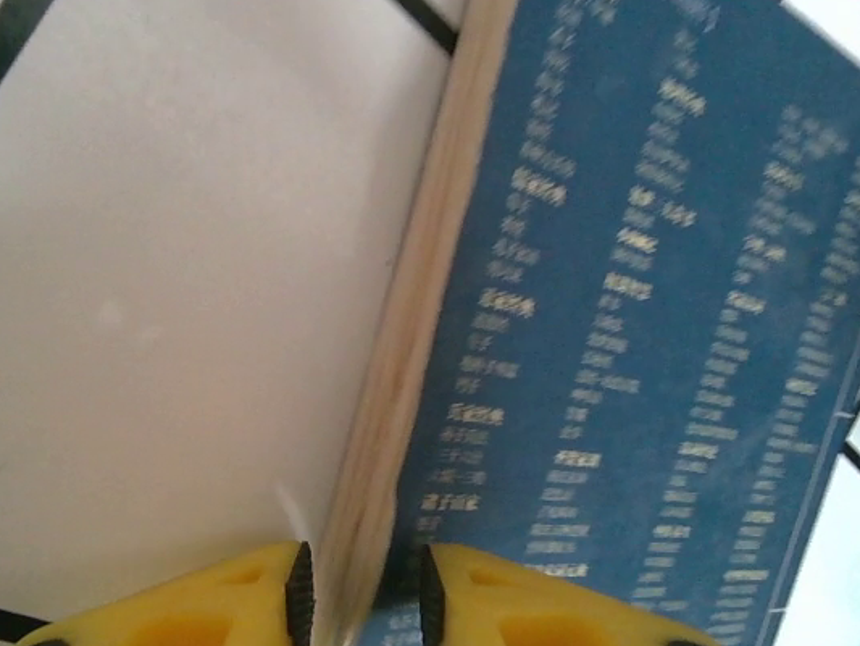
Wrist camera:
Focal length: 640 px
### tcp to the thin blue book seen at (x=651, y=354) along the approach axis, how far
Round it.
3 cm.

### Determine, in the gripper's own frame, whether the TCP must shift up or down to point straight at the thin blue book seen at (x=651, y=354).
Up.

